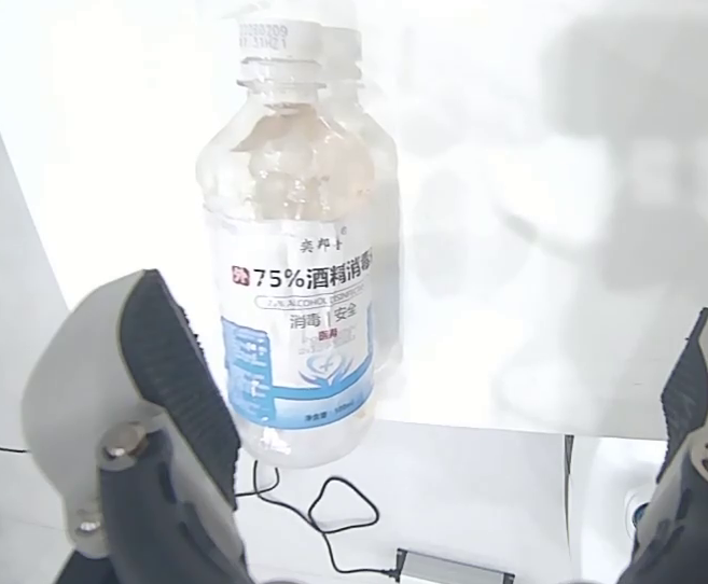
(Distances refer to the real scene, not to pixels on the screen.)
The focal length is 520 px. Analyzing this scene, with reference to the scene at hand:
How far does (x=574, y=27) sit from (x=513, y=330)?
0.131 m

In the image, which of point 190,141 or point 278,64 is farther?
point 190,141

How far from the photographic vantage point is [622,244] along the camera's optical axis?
0.203 m

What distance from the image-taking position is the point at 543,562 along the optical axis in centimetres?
110.9

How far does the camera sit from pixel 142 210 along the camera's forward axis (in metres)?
0.276

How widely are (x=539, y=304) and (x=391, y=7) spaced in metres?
0.139

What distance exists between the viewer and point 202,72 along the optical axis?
0.232 meters

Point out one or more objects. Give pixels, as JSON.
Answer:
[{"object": "clear labelled bottle", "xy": [299, 275]}]

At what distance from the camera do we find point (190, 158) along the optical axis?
253 mm

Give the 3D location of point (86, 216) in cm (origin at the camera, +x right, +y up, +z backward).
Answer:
(-14.0, 4.0, -29.1)

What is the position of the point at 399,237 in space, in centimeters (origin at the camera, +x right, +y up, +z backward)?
(2.1, 2.5, -23.8)

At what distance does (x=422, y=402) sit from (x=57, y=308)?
1204 mm

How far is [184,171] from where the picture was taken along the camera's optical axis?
0.258m

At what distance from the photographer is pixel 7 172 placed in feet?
3.692

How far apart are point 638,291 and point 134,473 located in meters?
0.202

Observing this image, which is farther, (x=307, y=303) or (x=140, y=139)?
(x=140, y=139)

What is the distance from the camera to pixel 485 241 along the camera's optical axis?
22.3 cm

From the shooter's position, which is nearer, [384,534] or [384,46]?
[384,46]
